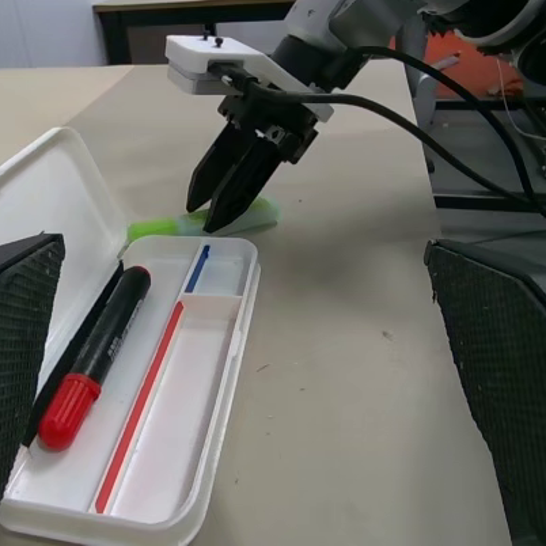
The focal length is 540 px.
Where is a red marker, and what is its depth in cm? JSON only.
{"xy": [79, 390], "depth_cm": 21.6}
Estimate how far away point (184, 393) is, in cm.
23.1
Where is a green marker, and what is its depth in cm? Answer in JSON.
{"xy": [262, 213], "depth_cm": 34.6}
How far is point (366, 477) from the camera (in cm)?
19.2
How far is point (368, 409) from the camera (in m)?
0.22
